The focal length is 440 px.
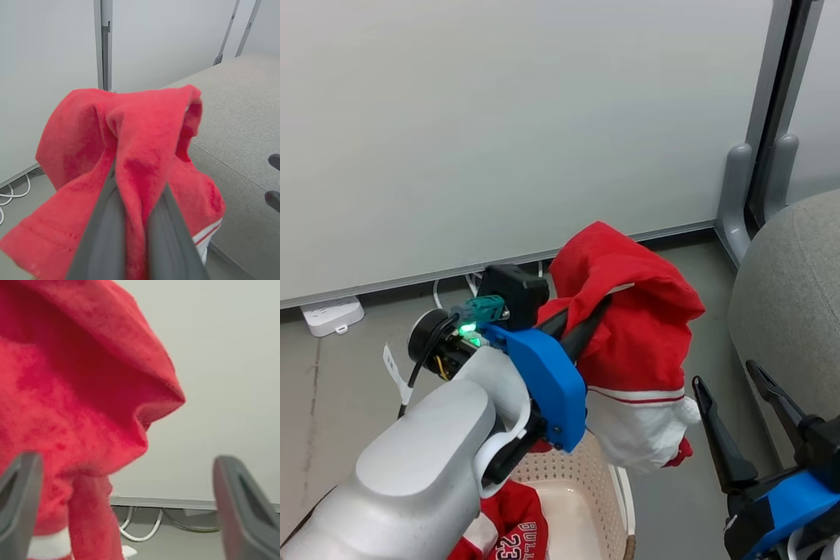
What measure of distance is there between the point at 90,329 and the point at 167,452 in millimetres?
629

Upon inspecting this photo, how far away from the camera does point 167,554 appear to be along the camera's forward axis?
2.604ft

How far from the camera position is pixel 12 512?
84 mm

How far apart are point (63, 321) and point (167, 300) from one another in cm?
51.5

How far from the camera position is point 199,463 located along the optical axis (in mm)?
761

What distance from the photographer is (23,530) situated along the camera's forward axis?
0.086 m

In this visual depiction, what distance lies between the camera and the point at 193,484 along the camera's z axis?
786 millimetres

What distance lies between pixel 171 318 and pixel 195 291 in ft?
0.169

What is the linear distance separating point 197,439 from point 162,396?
59.6 centimetres

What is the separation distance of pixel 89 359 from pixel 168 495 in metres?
0.678

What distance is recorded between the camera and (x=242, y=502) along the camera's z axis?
85mm

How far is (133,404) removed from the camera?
0.498 feet

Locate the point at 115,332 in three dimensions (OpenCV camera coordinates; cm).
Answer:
(-0.8, -2.8, 14.0)

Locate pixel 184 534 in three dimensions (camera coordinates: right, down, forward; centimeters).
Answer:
(8.6, 22.4, 83.7)

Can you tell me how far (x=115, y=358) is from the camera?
14.8 cm

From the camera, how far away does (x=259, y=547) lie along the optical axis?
0.245 feet

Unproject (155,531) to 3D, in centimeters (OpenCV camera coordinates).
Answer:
(2.9, 22.0, 84.6)

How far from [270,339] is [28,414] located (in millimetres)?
568
